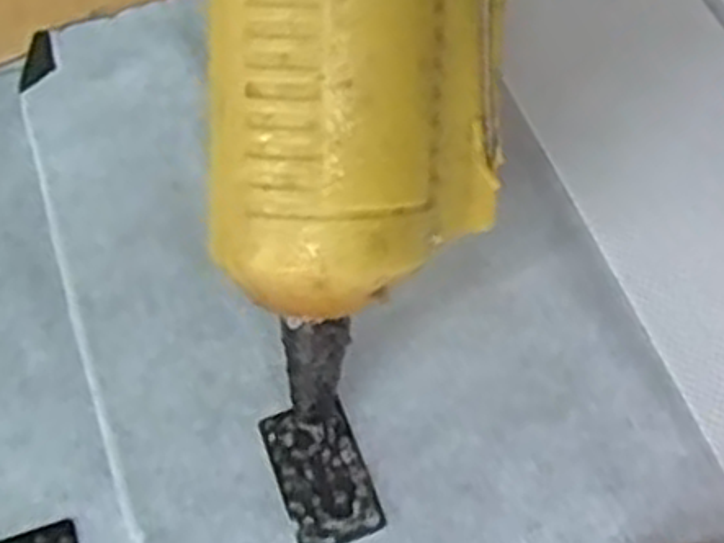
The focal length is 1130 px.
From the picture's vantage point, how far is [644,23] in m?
0.260

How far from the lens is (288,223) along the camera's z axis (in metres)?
0.183

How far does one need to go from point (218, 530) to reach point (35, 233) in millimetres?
81

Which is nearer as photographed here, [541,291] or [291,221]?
[291,221]

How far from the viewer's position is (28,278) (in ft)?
0.786

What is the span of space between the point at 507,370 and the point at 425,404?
0.056 ft

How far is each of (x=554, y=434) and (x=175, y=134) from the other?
0.357 feet

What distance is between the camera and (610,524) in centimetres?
19.9

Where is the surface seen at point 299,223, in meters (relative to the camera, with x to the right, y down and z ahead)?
(-0.010, -0.008, 0.183)

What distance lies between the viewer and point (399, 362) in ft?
0.718

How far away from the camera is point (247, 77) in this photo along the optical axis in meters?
0.182

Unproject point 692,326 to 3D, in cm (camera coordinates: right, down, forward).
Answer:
(6.4, 1.1, 21.7)

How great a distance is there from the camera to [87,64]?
263 millimetres

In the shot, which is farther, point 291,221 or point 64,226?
point 64,226

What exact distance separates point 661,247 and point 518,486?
59 millimetres

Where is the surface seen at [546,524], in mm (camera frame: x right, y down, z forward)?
(33, 45, 200)

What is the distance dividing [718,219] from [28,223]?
5.76 inches

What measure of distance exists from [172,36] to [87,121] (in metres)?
0.028

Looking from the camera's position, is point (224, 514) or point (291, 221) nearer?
point (291, 221)

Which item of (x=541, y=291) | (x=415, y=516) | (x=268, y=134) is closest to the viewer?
(x=268, y=134)

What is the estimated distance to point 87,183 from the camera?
0.249 meters

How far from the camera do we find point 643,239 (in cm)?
22.7

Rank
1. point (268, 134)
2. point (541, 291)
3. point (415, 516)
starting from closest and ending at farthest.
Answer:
point (268, 134)
point (415, 516)
point (541, 291)
